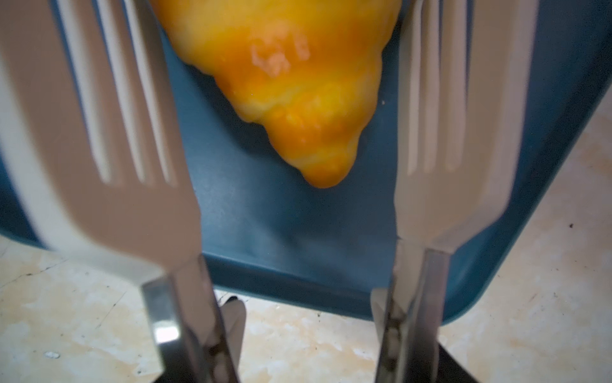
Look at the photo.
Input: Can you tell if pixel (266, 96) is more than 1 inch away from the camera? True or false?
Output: true
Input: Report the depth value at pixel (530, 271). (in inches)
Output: approximately 5.8 inches
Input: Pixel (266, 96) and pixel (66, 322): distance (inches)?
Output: approximately 6.7 inches
